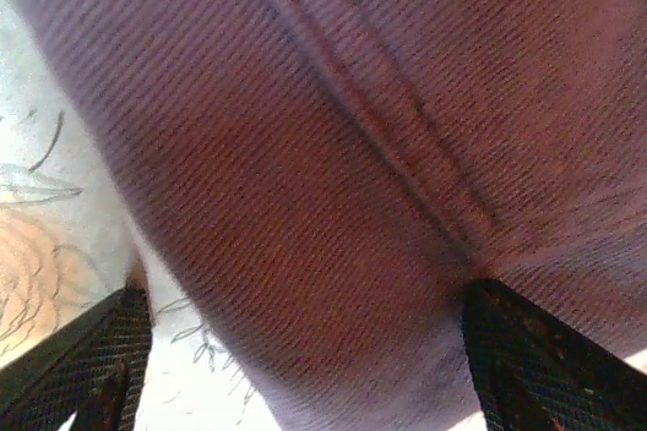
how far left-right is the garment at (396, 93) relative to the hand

1.3 centimetres to the right or so.

